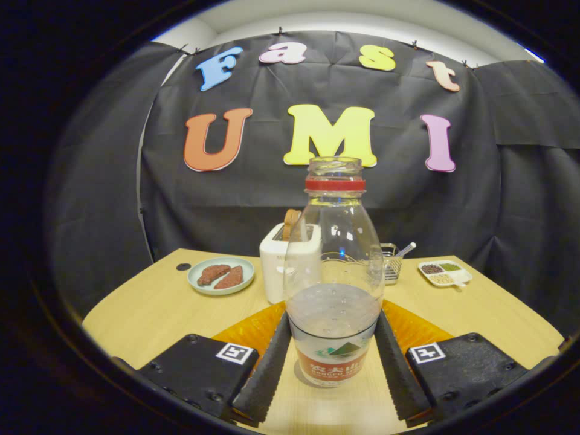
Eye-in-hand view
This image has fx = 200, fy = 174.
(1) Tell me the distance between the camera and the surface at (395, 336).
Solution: around 7.4 cm
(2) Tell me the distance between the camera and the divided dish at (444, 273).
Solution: around 40.9 cm
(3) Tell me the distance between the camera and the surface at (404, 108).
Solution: around 61.4 cm
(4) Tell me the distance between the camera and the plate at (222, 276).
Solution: around 53.1 cm
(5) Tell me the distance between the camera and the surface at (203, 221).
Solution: around 77.8 cm
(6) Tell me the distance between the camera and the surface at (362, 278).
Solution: around 8.8 cm
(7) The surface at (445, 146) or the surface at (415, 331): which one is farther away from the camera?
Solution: the surface at (445, 146)
